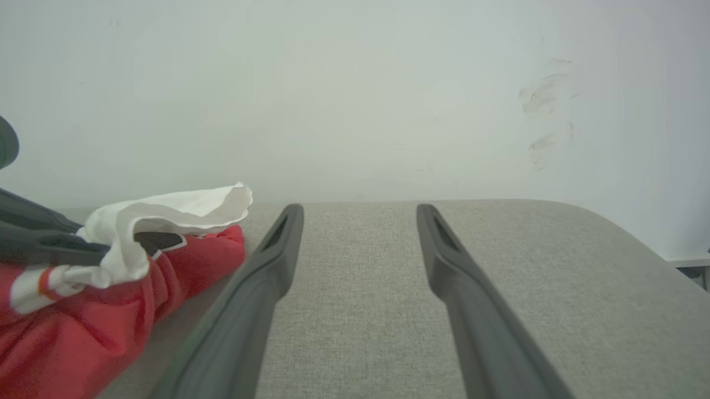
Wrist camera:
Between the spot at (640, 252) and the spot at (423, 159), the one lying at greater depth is the spot at (423, 159).
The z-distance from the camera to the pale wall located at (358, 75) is 48.3 cm.
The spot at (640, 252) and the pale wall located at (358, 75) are 44.2 cm apart.
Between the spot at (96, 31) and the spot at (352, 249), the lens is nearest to the spot at (352, 249).
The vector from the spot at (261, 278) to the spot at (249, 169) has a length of 53.1 cm.
